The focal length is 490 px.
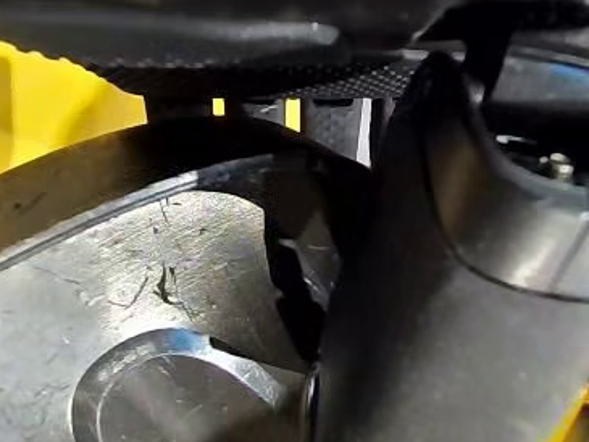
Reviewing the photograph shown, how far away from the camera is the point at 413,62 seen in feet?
0.245

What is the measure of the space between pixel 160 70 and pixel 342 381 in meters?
0.062

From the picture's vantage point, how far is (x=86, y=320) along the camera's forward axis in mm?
110

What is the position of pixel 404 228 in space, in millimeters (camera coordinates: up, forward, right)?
(-1, 68, 15)

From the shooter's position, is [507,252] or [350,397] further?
[350,397]

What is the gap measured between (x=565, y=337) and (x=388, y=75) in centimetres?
4.7

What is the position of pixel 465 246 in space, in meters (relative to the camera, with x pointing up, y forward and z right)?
(-0.003, 0.059, 0.021)

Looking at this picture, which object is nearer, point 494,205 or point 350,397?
point 494,205

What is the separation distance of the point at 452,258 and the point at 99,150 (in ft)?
0.230

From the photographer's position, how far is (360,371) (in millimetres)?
83

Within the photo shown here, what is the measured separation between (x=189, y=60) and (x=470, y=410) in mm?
64

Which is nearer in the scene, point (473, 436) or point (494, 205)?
point (494, 205)

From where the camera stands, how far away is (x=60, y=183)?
9.2cm

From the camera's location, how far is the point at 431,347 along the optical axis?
69 mm

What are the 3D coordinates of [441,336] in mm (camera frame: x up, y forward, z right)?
(-16, 67, 20)

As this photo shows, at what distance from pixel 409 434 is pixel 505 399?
19mm

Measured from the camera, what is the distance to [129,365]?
0.117 meters

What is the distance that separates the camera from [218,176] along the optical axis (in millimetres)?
90

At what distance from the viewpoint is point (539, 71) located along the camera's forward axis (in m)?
0.058

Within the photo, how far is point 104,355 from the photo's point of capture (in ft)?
0.377

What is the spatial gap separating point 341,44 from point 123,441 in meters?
0.111
